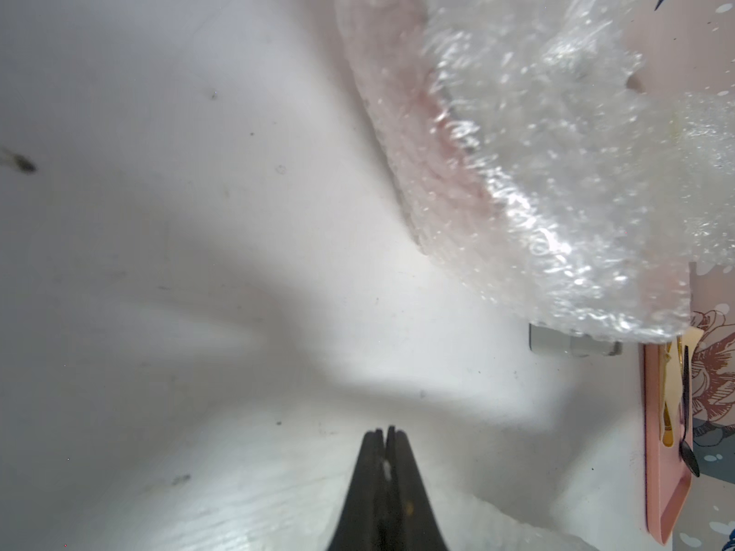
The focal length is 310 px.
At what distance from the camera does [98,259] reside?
82 millimetres

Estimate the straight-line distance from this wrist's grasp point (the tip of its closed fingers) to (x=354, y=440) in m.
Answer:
0.038

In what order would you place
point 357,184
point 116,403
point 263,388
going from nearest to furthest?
point 116,403 → point 263,388 → point 357,184

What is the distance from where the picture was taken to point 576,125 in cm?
9.6

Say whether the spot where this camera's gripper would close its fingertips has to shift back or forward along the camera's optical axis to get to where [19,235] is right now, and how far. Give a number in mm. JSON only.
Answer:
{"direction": "back", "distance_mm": 22}

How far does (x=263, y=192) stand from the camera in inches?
4.20

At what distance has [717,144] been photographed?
269 millimetres

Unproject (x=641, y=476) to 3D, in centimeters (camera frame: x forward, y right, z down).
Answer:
(38.8, 35.8, 24.6)

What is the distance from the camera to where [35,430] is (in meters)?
0.077

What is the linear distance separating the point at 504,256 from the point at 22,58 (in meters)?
0.134

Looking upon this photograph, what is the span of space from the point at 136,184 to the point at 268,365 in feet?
0.209

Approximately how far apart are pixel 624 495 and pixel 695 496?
0.374m

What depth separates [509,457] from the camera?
0.196m

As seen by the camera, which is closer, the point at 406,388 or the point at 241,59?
the point at 241,59

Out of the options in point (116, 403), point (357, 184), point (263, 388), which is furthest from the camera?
point (357, 184)

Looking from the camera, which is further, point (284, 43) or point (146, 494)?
point (284, 43)

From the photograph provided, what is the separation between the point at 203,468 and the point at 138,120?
0.096 m

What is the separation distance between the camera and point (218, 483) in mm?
100

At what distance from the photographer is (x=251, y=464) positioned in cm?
10.6

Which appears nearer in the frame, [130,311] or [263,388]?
[130,311]

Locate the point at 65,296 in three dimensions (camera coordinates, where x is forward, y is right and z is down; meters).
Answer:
(0.079, -0.073, 0.005)

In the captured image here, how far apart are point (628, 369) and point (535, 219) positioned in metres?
0.404

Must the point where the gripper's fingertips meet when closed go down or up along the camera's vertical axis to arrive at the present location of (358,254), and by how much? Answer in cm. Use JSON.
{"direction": "up", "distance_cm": 5.7}

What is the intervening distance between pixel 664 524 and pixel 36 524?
674mm

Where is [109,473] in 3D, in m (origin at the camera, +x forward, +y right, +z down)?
(0.085, -0.067, 0.048)

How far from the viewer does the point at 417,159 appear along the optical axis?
0.308 ft

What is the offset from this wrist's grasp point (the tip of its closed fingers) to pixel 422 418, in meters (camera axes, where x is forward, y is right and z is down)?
(0.054, 0.022, 0.016)
